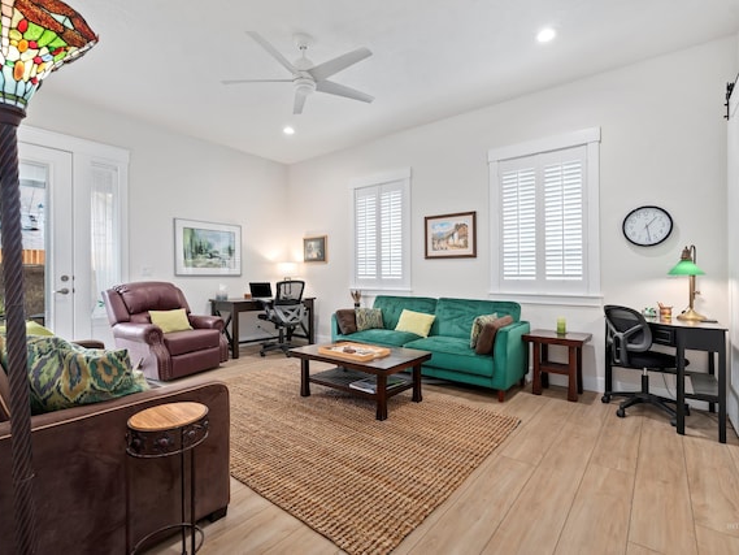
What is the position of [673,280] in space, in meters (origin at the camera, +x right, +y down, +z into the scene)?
(2.70, 0.02, 3.32)

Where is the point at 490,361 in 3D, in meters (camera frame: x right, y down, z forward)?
(1.11, 0.77, 3.45)

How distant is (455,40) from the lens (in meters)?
3.11

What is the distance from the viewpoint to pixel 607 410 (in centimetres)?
319

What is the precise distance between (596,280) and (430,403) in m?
2.03

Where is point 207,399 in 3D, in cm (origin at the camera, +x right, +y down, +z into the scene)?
(-74, 56, 174)

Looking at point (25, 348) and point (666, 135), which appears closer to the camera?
point (25, 348)

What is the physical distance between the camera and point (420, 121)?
4857 mm

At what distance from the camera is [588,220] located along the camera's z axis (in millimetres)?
3717

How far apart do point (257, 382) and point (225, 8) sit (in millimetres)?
3308

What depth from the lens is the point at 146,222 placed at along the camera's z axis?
197 inches

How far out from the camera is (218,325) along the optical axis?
477 cm

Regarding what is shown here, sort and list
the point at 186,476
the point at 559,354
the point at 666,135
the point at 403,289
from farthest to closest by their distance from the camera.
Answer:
the point at 403,289 > the point at 559,354 > the point at 666,135 > the point at 186,476

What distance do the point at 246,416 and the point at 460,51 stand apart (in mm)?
3557

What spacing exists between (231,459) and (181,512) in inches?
30.8

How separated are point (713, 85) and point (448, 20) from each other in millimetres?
2327

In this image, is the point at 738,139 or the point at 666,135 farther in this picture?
the point at 666,135

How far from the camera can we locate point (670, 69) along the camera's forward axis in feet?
10.8

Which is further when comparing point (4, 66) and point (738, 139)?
point (738, 139)

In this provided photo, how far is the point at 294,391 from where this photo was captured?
3.71 meters

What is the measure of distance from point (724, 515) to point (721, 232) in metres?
2.35

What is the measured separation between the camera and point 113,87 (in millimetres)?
3983

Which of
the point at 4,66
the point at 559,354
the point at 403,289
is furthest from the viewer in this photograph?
the point at 403,289
